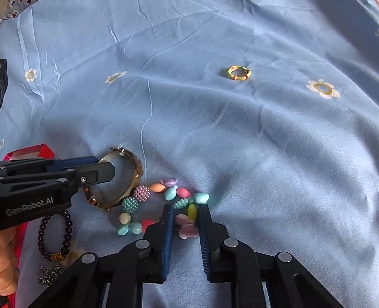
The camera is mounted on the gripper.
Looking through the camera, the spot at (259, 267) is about 6 centimetres away.
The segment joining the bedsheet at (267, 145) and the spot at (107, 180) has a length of 14 centimetres.
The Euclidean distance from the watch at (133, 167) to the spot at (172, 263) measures 9 centimetres.
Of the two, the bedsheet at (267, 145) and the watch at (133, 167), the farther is the watch.
